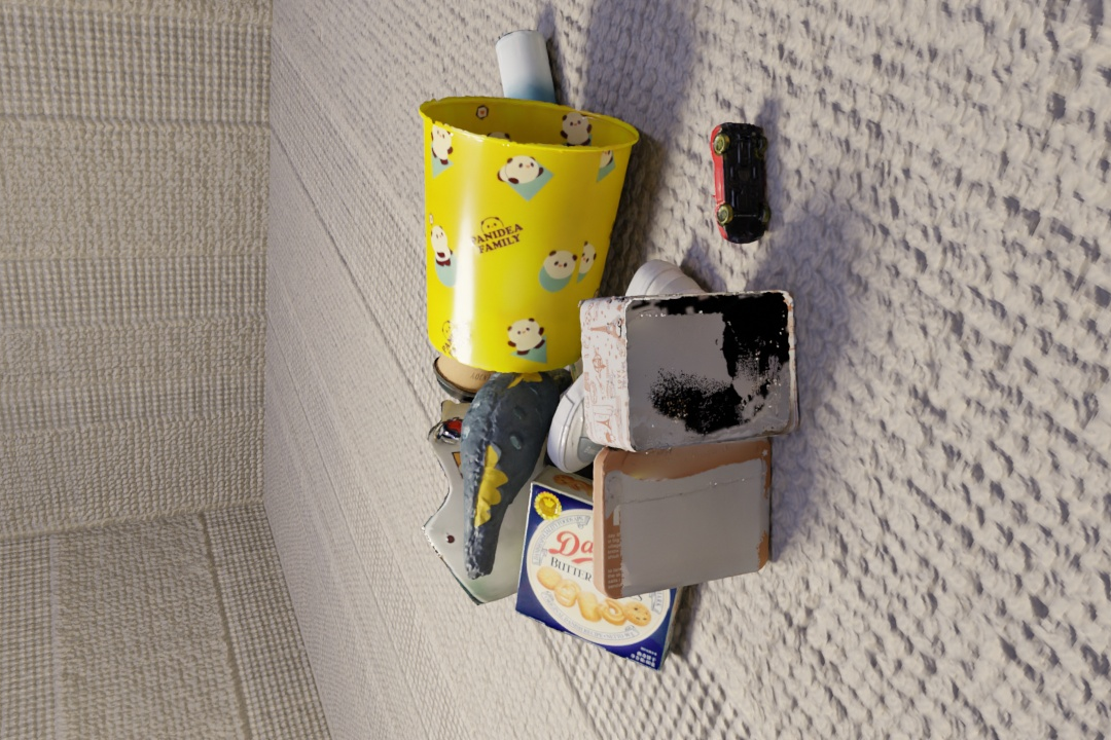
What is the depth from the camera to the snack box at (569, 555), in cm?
102.5
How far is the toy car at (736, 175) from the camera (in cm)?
83.0
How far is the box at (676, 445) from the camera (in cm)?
81.9
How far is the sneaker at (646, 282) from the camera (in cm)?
95.1
